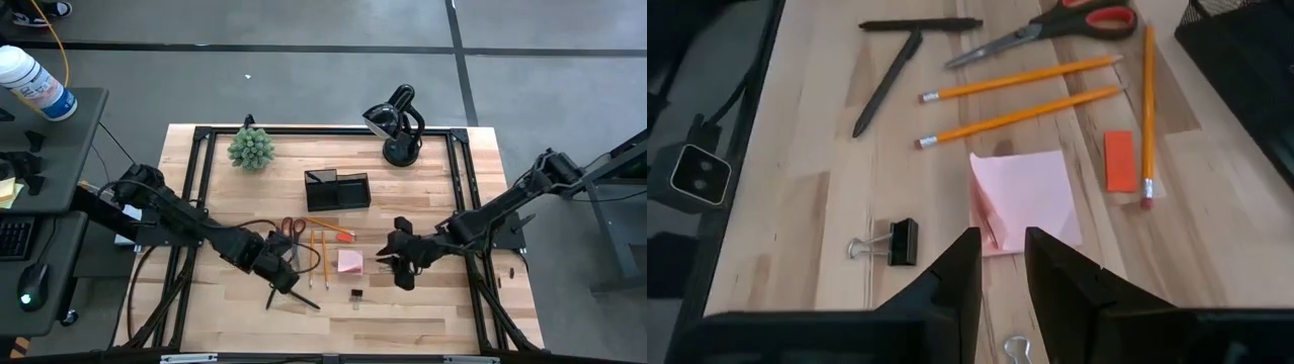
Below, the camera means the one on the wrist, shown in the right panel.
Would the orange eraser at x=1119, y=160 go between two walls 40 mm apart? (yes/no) Yes
